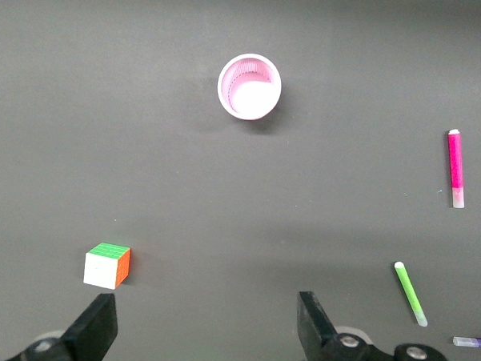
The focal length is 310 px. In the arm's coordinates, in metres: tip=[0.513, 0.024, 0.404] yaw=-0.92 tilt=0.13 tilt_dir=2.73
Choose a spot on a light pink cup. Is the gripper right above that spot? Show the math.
Light pink cup: at (250, 87)
Where the gripper would land: (247, 195)
Gap right in the picture ≈ 0.008 m
Gap up in the picture ≈ 0.186 m
Picture right, in the arm's axes = (cos(yaw), sin(yaw)) = (cos(-0.92), sin(-0.92)) = (0.606, -0.796)
Picture up, in the arm's axes = (-sin(yaw), cos(yaw)) = (0.796, 0.606)
Move = gap right × picture right + gap up × picture up = 0.008 × (0.606, -0.796) + 0.186 × (0.796, 0.606) = (0.153, 0.106) m
Goal = tip + move = (0.513, 0.024) + (0.153, 0.106) = (0.666, 0.130) m
Length of the move = √(0.153² + 0.106²) = 0.186 m
Lined up (within 0.02 m)? 0.186 ≥ 0.02, so no
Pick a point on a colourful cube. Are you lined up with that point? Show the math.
Colourful cube: at (108, 266)
Where the gripper would land: (247, 195)
Gap right in the picture ≈ -0.248 m
Gap up in the picture ≈ -0.119 m
Picture right, in the arm's axes = (cos(yaw), sin(yaw)) = (cos(-0.92), sin(-0.92)) = (0.606, -0.796)
Picture up, in the arm's axes = (-sin(yaw), cos(yaw)) = (0.796, 0.606)
Move = gap right × picture right + gap up × picture up = -0.248 × (0.606, -0.796) + (-0.119) × (0.796, 0.606) = (-0.245, 0.125) m
Goal = tip + move = (0.513, 0.024) + (-0.245, 0.125) = (0.268, 0.149) m
Length of the move = √((-0.245)² + 0.125²) = 0.275 m
Lined up (within 0.02 m)? 0.275 ≥ 0.02, so no
